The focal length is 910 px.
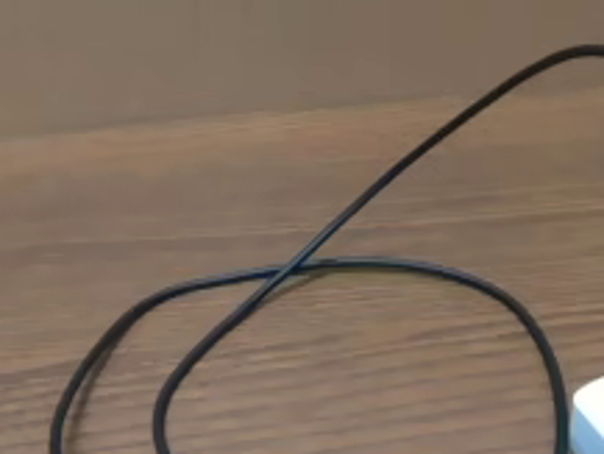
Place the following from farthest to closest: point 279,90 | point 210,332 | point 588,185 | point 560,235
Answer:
1. point 279,90
2. point 588,185
3. point 560,235
4. point 210,332

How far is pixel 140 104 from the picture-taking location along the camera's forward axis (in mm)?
626

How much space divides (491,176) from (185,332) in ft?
0.710

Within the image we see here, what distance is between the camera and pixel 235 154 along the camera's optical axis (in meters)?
0.579

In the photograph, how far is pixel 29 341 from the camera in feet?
1.392

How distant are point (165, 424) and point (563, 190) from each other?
10.70 inches

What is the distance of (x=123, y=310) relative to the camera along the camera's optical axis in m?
0.441

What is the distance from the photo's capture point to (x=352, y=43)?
0.619 meters

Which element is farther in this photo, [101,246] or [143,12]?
[143,12]

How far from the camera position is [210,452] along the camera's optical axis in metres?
0.359

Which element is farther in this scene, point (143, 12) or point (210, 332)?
point (143, 12)

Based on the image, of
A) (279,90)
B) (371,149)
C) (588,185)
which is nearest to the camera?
(588,185)

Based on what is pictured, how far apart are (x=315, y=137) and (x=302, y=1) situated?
9.3 centimetres

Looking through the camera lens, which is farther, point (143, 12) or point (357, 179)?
point (143, 12)

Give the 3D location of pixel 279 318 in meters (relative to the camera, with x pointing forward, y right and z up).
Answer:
(0.432, -0.011, -0.042)

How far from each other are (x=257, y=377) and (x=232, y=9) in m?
0.295

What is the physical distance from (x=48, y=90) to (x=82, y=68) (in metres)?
0.029

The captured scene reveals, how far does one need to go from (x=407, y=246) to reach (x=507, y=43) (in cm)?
22.2

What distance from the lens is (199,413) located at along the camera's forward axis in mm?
377

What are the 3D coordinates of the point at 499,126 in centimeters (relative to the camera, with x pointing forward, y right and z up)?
(59.7, 12.9, 6.7)

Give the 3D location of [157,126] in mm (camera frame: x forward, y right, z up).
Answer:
(625, -102, 71)

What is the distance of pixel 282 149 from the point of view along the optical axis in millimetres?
584

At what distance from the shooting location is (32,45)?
598mm
